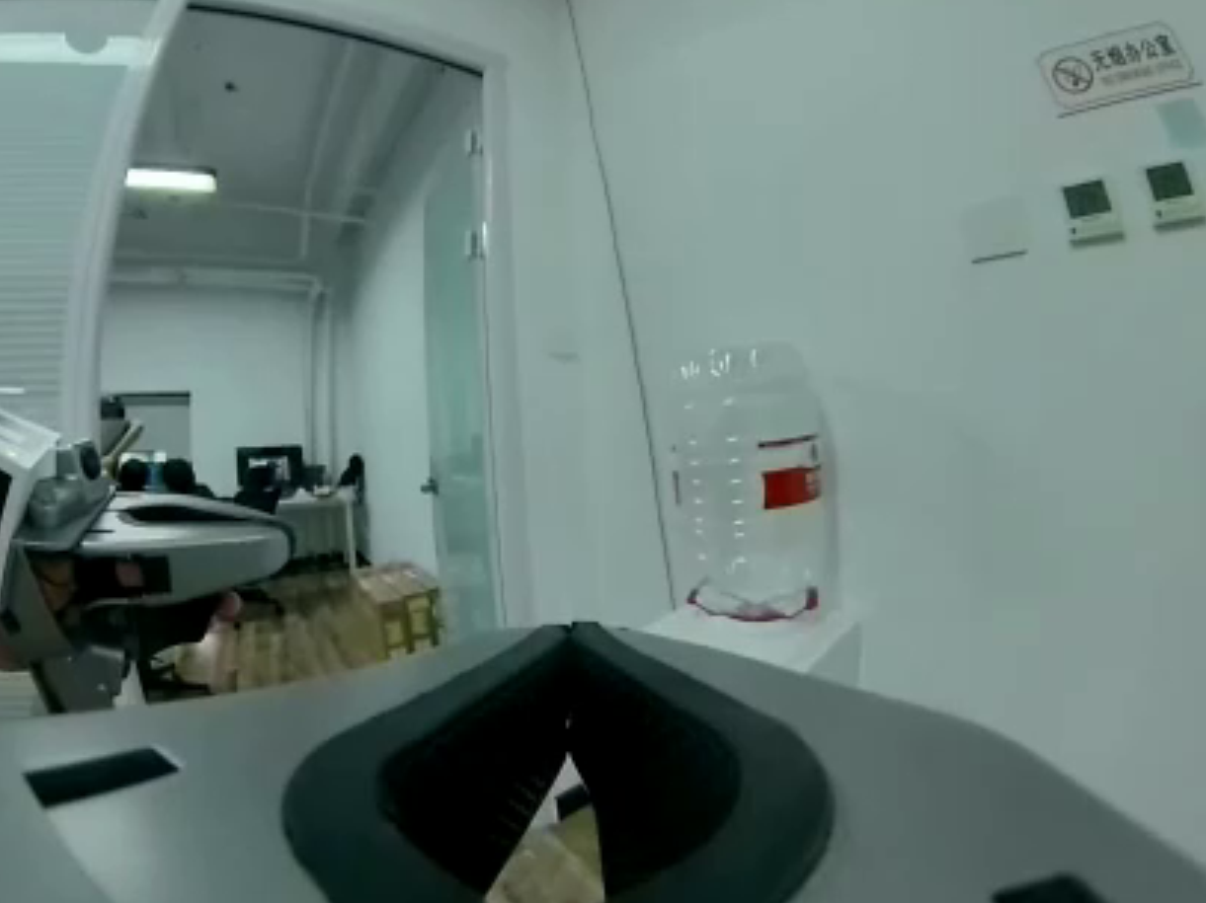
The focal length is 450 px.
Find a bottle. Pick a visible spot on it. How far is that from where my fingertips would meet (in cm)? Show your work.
Where the fingertips would meet: at (537, 619), depth: about 10.7 cm
Bottle: at (748, 484), depth: about 63.1 cm
Forward = object depth - fingertip depth = 63.1 - 10.7 = 52.4 cm
Right of the fingertips: about 27.6 cm
Down from the fingertips: about 5.8 cm
Distance = sqrt(forward^2 + right^2 + down^2) = sqrt(52.4^2 + 27.6^2 + 5.8^2) = 59.5 cm
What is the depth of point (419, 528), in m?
2.627
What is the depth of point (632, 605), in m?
1.144
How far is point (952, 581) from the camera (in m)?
0.565
